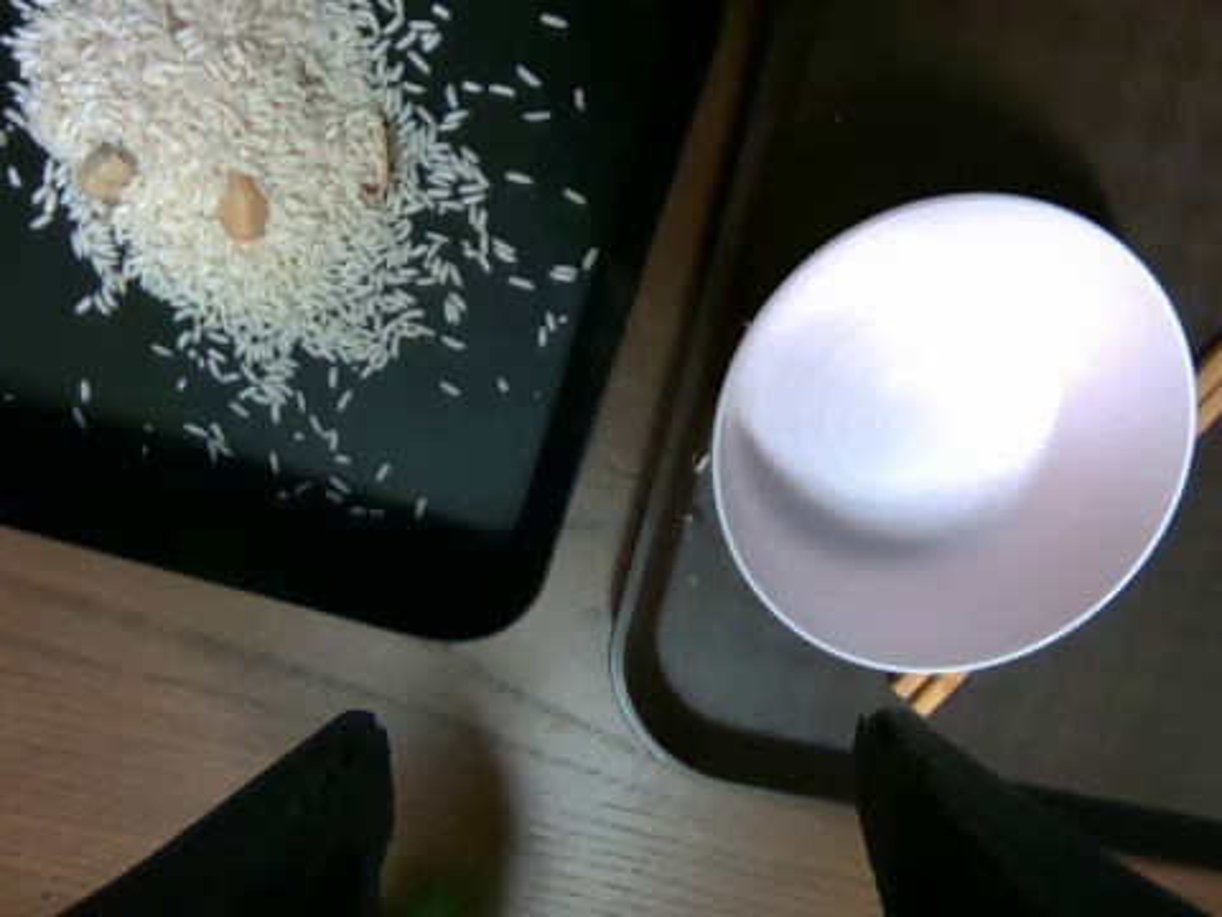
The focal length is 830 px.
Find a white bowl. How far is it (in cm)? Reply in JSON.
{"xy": [953, 429], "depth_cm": 24.0}
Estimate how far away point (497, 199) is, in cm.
22.5
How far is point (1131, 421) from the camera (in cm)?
21.0
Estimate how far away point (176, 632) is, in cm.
25.8
